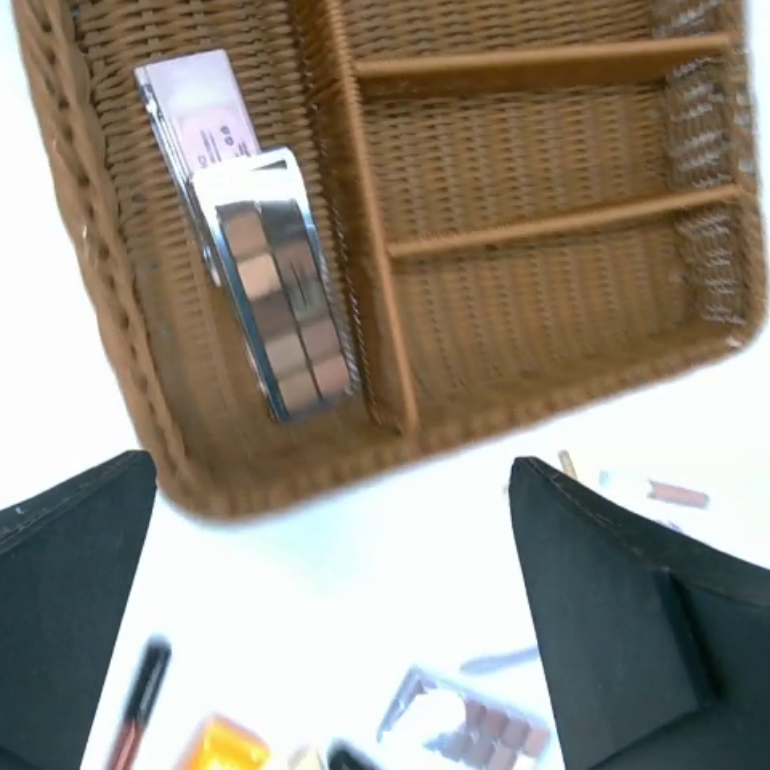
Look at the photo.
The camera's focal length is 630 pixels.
the flat pink case near (x=201, y=105) offset from the gripper tips along pointing direction ... 8.3 inches
L/R of the flat pink case near (x=201, y=105) w.r.t. gripper ... left
the tray near (x=90, y=273) L-R distance from jaws ... left 3.9 inches
the tray near (x=90, y=273) offset from the gripper tips along pointing direction ... 4.4 inches
